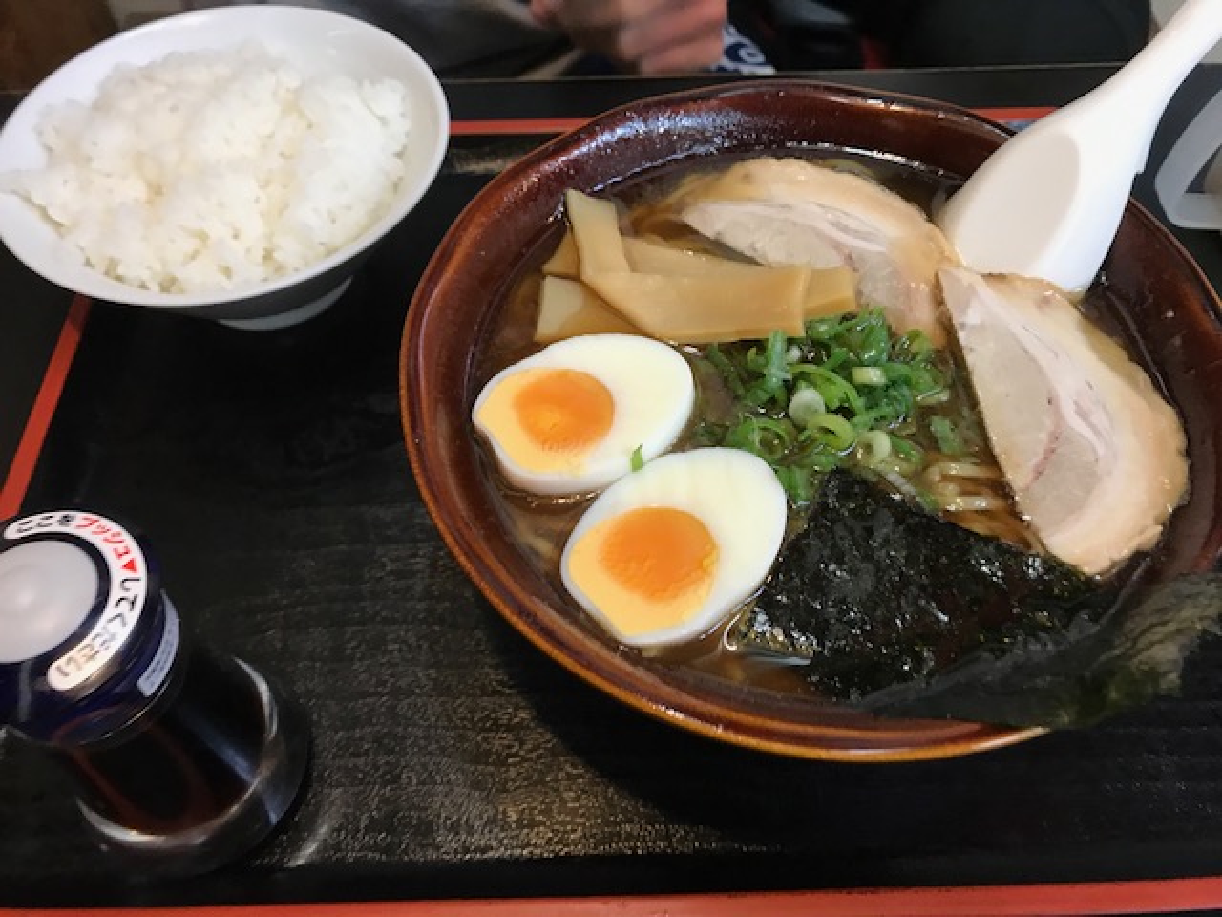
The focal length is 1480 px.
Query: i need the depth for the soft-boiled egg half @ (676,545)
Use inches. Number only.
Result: 13.1
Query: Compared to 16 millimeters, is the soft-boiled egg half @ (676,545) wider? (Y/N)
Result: Y
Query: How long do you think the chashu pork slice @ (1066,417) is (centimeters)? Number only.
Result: 8.0
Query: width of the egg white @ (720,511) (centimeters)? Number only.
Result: 3.8
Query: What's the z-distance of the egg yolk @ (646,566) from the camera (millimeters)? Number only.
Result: 330
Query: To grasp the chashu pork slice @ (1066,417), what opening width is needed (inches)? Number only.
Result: 1.6
